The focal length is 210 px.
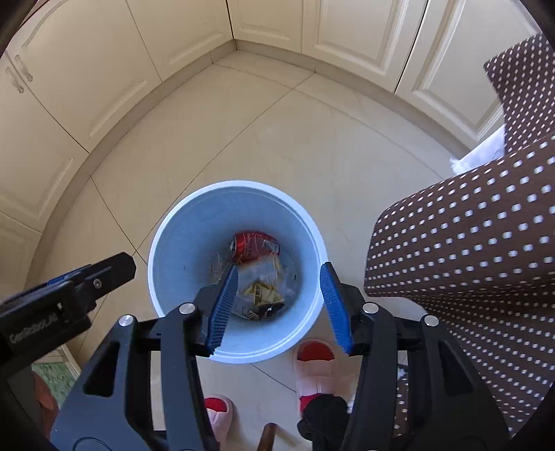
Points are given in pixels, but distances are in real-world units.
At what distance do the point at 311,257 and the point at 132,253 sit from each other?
539 millimetres

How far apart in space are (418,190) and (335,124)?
34.8cm

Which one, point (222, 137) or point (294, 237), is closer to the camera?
point (294, 237)

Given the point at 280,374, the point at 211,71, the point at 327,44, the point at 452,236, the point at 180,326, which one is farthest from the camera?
the point at 211,71

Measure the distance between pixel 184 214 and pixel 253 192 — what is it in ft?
0.361

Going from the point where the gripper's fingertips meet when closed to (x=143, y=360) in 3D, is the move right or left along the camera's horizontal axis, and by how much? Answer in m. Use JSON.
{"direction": "left", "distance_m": 0.049}

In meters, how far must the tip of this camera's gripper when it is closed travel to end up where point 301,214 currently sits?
0.139

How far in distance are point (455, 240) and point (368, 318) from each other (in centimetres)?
10.2

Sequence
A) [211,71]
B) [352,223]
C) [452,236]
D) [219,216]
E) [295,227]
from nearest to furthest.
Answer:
[452,236] < [295,227] < [219,216] < [352,223] < [211,71]

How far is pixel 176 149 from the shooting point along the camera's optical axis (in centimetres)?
64.3

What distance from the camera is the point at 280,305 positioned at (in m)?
0.423

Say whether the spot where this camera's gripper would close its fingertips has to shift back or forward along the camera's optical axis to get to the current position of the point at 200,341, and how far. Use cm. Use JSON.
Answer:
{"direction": "back", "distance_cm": 7.0}

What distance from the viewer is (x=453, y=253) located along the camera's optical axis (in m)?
0.112

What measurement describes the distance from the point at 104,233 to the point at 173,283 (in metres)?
0.486

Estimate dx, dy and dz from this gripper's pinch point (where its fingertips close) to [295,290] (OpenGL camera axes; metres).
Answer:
(0.035, -0.126, -0.307)

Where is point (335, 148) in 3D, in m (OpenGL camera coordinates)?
(0.174, 0.201, -0.621)

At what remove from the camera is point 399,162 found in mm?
600

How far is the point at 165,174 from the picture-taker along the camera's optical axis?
0.609 meters

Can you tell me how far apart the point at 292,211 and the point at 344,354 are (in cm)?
39.7

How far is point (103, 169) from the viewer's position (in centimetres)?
64.1

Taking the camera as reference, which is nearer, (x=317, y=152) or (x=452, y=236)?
(x=452, y=236)

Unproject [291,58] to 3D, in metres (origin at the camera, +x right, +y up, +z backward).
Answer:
(0.058, 0.692, -0.773)

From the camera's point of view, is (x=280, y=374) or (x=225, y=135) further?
(x=225, y=135)

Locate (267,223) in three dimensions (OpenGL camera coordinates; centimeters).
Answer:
(-2.1, -1.7, -38.1)

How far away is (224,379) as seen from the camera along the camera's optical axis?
1.308 ft

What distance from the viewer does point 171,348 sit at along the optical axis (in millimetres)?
52

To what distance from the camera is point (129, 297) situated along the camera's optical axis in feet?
1.554
